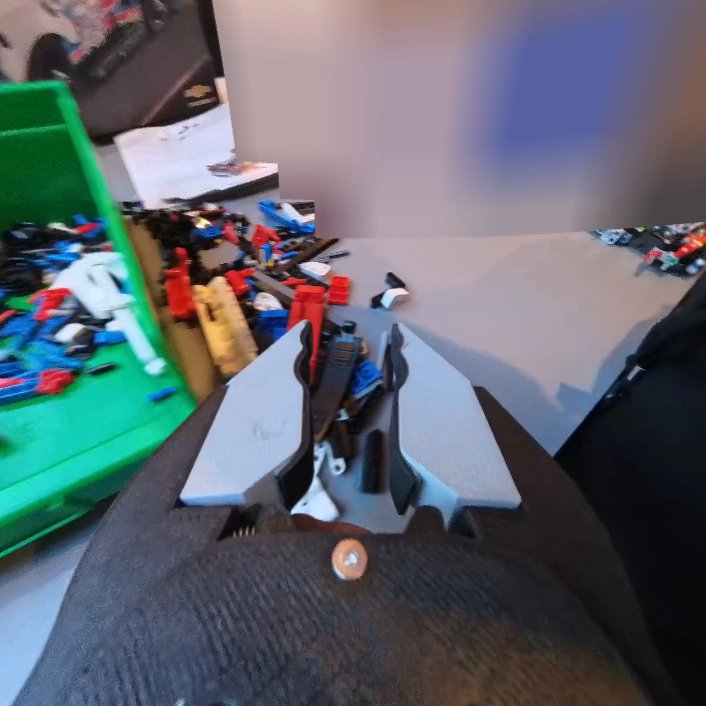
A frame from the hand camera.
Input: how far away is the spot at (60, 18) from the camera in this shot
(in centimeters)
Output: About 31.7 cm
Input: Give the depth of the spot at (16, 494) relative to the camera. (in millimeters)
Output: About 122 mm
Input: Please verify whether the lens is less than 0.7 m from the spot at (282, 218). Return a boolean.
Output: True
